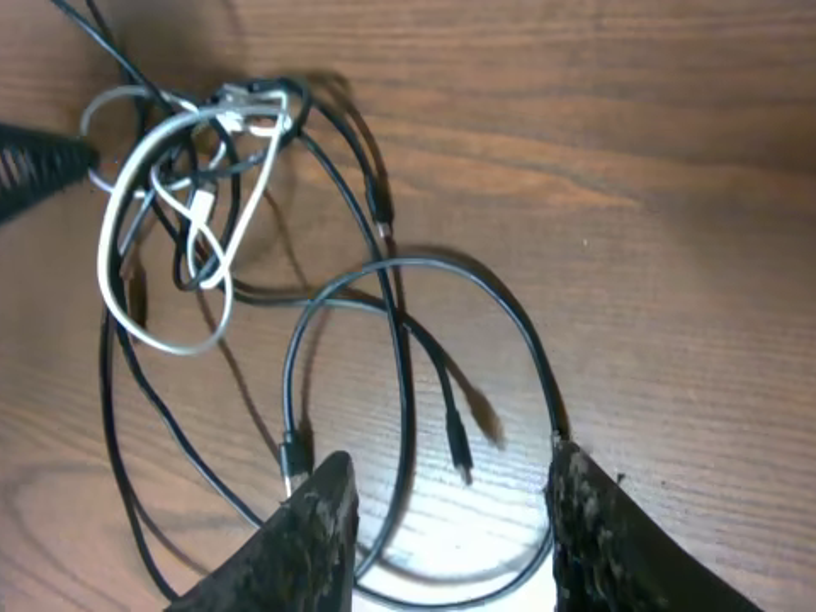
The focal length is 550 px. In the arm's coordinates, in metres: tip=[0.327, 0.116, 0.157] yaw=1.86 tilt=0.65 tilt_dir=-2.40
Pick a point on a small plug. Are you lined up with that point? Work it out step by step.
Small plug: at (456, 432)
Going straight down, the gripper lands at: (556, 431)
Gap right in the picture ≈ -0.046 m
Gap up in the picture ≈ -0.002 m
Picture right, in the arm's axes = (cos(yaw), sin(yaw)) = (cos(1.86), sin(1.86)) = (-0.285, 0.958)
Picture up, in the arm's axes = (-sin(yaw), cos(yaw)) = (-0.958, -0.285)
Move = gap right · picture right + gap up · picture up = -0.046 · (-0.285, 0.958) + (-0.002) · (-0.958, -0.285) = (0.015, -0.043) m
Goal = tip + move = (0.327, 0.116) + (0.015, -0.043) = (0.342, 0.073) m
Distance to move = √(0.015² + (-0.043)²) = 0.046 m
Lined up (within 0.02 m)? 0.046 ≥ 0.02, so no
